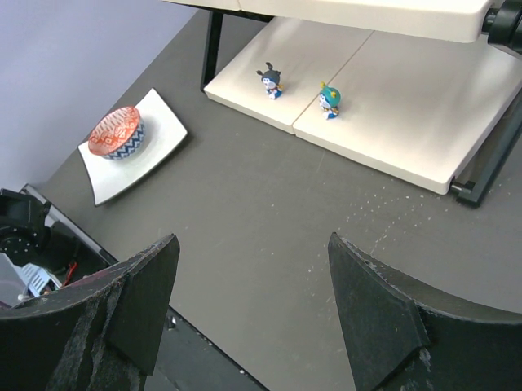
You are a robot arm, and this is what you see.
Q1. Find: distance between gripper tips and the teal-headed toy at (x=330, y=95). Measure in cm. Digits only.
A1. 33.4

